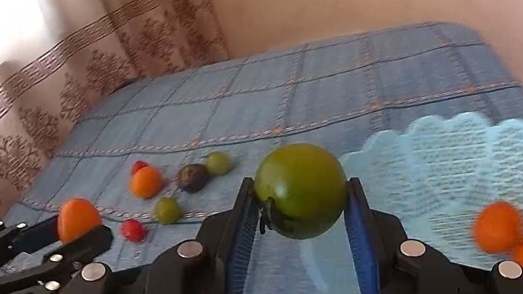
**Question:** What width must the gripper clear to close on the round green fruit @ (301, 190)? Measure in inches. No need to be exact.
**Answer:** 1 inch

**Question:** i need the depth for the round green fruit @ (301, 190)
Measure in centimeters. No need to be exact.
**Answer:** 10 centimeters

